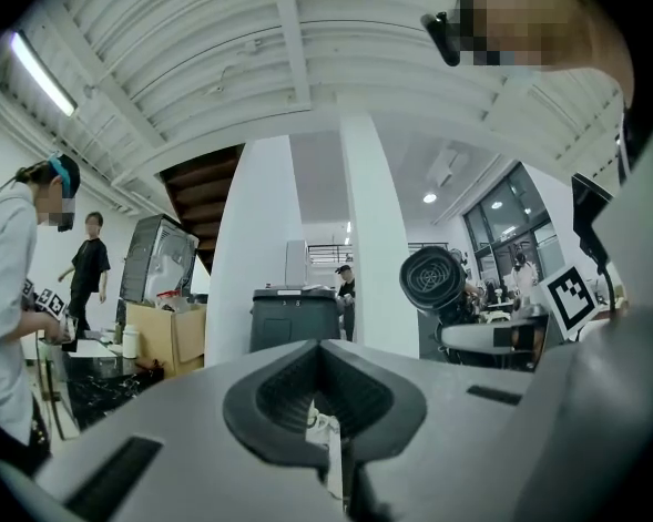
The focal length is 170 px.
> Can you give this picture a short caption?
People in a bright white workspace
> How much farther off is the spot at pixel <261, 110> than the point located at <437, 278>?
0.856 m
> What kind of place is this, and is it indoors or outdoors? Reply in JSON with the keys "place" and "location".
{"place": "workshop or lab-like workspace", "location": "indoors"}
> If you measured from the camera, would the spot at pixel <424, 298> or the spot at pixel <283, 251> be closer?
The spot at pixel <424, 298>
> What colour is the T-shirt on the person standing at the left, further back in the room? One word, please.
Black
